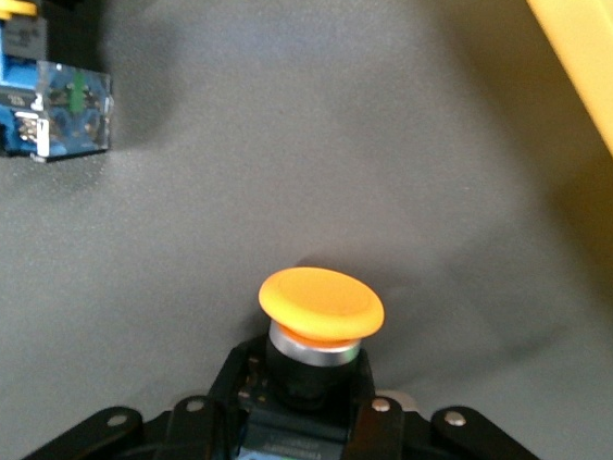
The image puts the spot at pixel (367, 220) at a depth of 14.5 cm.
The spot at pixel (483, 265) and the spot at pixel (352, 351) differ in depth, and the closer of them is the spot at pixel (352, 351).
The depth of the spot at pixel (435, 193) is 14.3 cm.
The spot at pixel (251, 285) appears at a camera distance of 14.9 cm.
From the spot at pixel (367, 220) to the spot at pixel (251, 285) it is 4.7 cm.
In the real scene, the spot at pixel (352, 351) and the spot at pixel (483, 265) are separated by 6.0 cm, point to point.
